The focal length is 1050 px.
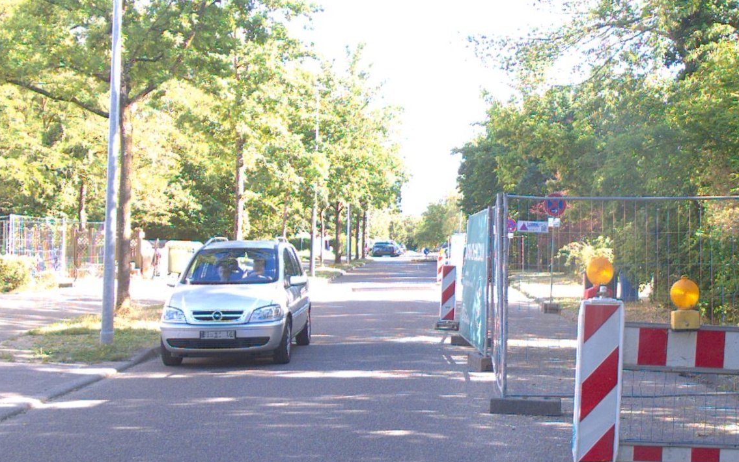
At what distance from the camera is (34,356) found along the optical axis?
47.6 feet

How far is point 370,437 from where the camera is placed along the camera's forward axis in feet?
28.2

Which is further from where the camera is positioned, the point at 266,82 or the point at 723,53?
the point at 266,82

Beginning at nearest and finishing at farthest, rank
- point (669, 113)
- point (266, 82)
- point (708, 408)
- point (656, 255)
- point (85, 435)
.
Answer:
point (85, 435) → point (708, 408) → point (669, 113) → point (656, 255) → point (266, 82)

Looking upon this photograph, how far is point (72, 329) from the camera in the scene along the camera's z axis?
1756 centimetres

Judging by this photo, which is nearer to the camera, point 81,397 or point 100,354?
point 81,397

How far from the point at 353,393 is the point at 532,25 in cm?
1530

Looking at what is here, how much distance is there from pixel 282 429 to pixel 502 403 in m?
2.16

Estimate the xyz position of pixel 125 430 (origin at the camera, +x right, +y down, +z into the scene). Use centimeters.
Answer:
(-210, 164, 929)

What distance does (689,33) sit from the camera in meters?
20.0

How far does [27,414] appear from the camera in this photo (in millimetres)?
10342

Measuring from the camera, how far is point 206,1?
20.1 meters

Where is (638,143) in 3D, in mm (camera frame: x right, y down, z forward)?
(4017, -1247, 15448)

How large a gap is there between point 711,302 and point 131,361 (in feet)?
35.3

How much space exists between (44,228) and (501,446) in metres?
37.1

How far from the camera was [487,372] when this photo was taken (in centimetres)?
1305

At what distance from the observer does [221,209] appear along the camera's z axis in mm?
67141

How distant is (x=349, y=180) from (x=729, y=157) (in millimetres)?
42358

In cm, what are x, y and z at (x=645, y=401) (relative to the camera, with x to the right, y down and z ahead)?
(287, 169, 1071)

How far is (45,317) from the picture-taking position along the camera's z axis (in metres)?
21.2

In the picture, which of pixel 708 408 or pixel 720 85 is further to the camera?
pixel 720 85

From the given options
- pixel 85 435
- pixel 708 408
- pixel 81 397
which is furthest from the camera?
pixel 81 397

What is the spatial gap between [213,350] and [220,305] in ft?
1.89
